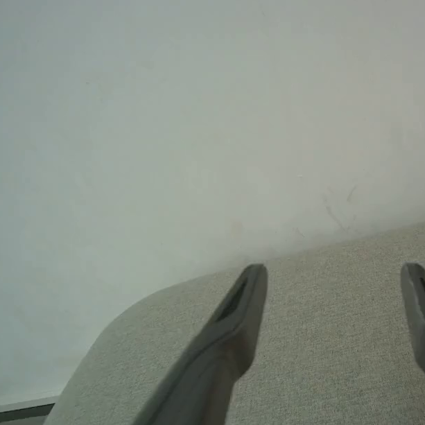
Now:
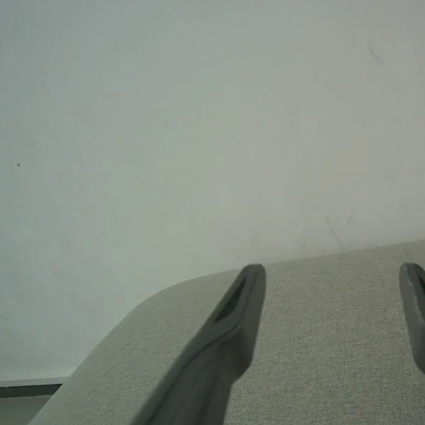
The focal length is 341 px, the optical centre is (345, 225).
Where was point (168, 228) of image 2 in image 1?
[127, 226]
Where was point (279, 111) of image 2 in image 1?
[257, 69]
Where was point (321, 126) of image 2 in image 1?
[311, 86]
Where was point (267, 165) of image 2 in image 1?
[245, 139]
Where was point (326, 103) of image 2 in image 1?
[317, 56]
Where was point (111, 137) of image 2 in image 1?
[35, 118]
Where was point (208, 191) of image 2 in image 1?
[173, 177]
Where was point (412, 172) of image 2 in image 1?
[421, 137]
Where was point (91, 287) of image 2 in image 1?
[41, 302]
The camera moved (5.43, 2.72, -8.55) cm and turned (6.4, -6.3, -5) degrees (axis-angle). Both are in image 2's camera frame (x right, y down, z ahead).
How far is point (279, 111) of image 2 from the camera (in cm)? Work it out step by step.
In image 1: (257, 69)
Lens distortion: small
Without the rotation = (257, 69) rotated by (-6.4, 6.3, 5) degrees = (310, 111)
Shift in x = 310 - 279 = 31 px
Pixels from centre = 310 - 345 = -35 px
Depth = (focal length · move right - pixels from centre · move ahead) / shift = (341 · 5.43 - (-35) · (-8.55)) / 31 = (1851.63 - 299.25) / 31 = 1552.38 / 31 = 50.1 cm
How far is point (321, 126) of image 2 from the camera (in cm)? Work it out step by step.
In image 1: (311, 86)
Lens distortion: small
Without the rotation = (311, 86) rotated by (-6.4, 6.3, 5) degrees = (359, 128)
Shift in x = 359 - 321 = 38 px
Pixels from centre = 359 - 345 = 14 px
Depth = (focal length · move right - pixels from centre · move ahead) / shift = (341 · 5.43 - 14 · (-8.55)) / 38 = (1851.63 - (-119.7)) / 38 = 1971.33 / 38 = 51.9 cm
